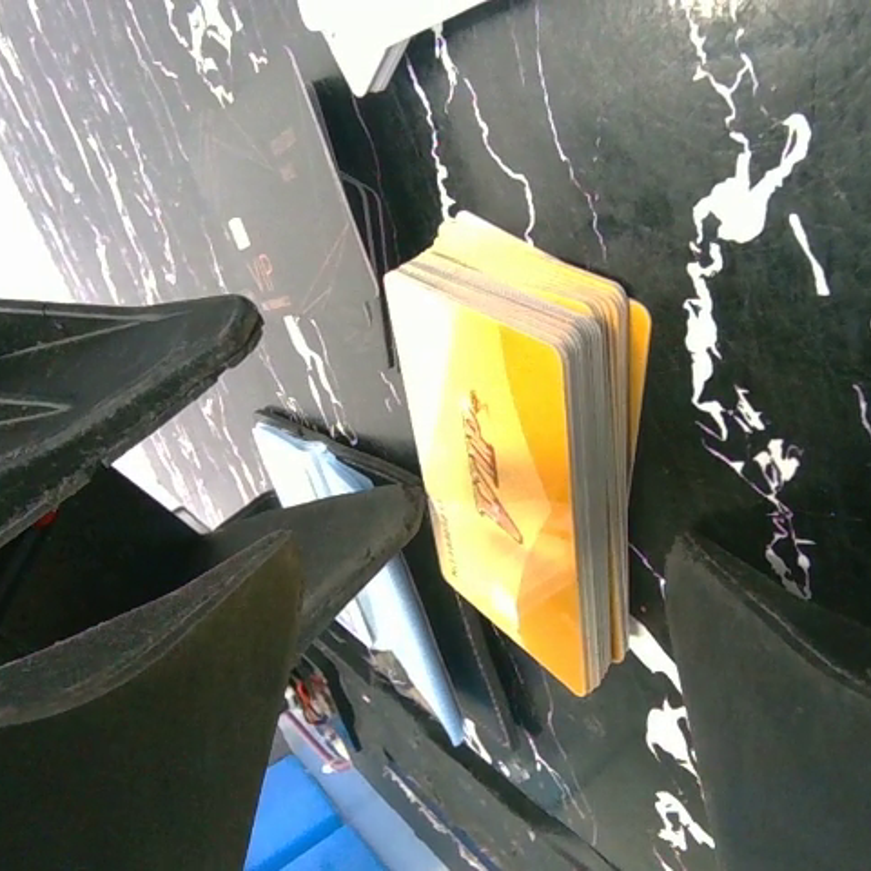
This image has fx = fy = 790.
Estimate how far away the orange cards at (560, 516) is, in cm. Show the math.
Actual size ≈ 9.8 cm
Edge pixels: (500, 229), (596, 686)
Size in the image = √((596 − 500)² + (686 − 229)²) = 467 px
Distance = focal length × actual size / size in the image = 790 × 9.8 / 467 = 16.6 cm
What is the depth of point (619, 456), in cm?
14.8
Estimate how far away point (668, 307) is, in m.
0.127
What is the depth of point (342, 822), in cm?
73.3
